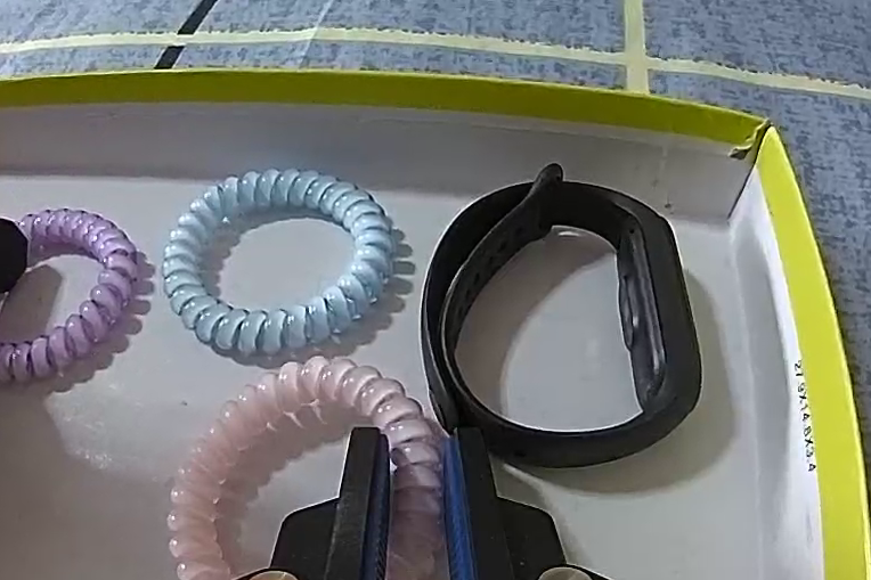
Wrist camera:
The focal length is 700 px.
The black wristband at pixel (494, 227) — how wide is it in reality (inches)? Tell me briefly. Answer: The black wristband at pixel (494, 227): about 2 inches.
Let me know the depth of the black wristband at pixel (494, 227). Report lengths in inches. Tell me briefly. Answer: 6 inches, roughly.
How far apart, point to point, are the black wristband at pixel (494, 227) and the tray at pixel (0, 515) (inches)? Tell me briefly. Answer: Just about 5 inches.
